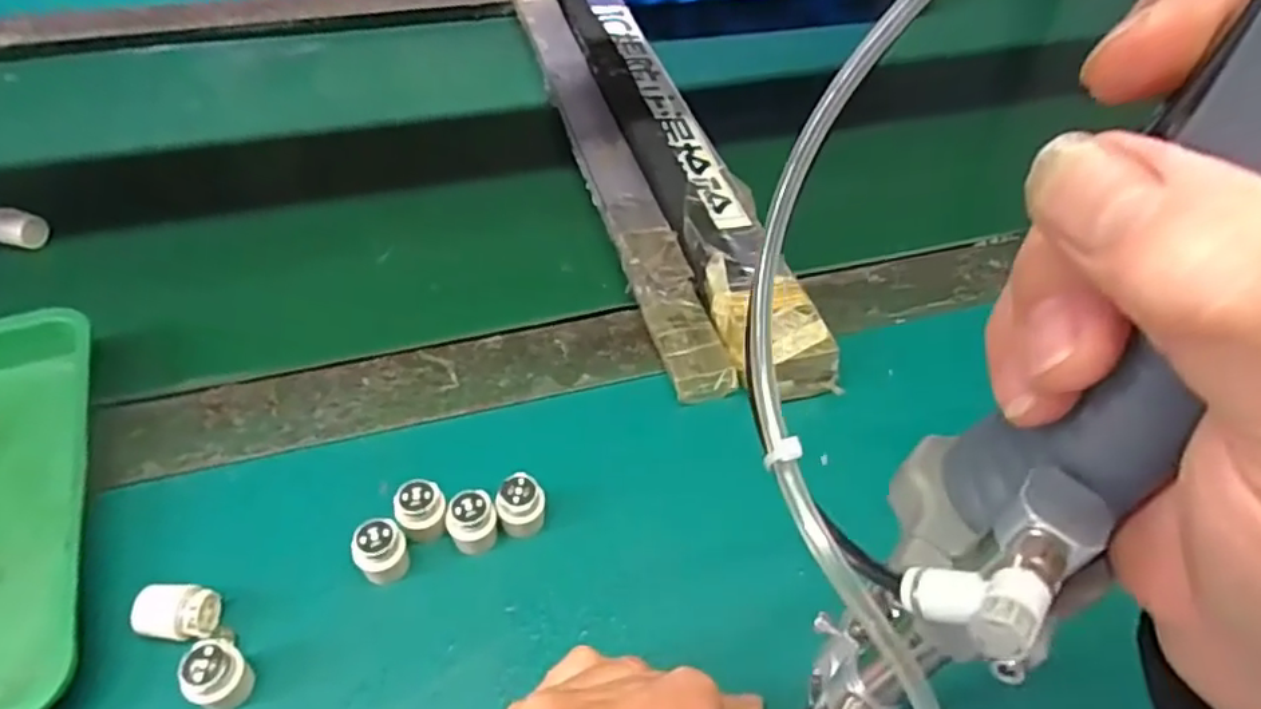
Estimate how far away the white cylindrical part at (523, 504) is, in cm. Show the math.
Endpoints: (520, 471), (520, 537)
Actual span ≈ 3.0 cm
Span in the image = 537 - 471 = 66 px
Focal length ≈ 760 px
Depth = focal length × actual span / span in the image = 760 × 3.0 / 66 = 34.5 cm
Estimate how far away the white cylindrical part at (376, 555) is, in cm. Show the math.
Endpoints: (380, 518), (380, 585)
Actual span ≈ 2.9 cm
Span in the image = 585 - 518 = 67 px
Depth = focal length × actual span / span in the image = 760 × 2.9 / 67 = 32.9 cm
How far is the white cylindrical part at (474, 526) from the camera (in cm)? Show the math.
Endpoints: (471, 489), (471, 555)
Actual span ≈ 2.9 cm
Span in the image = 555 - 489 = 66 px
Depth = focal length × actual span / span in the image = 760 × 2.9 / 66 = 33.4 cm
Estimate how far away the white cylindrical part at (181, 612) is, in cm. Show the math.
Endpoints: (130, 611), (222, 611)
Actual span ≈ 3.7 cm
Span in the image = 222 - 130 = 92 px
Depth = focal length × actual span / span in the image = 760 × 3.7 / 92 = 30.6 cm
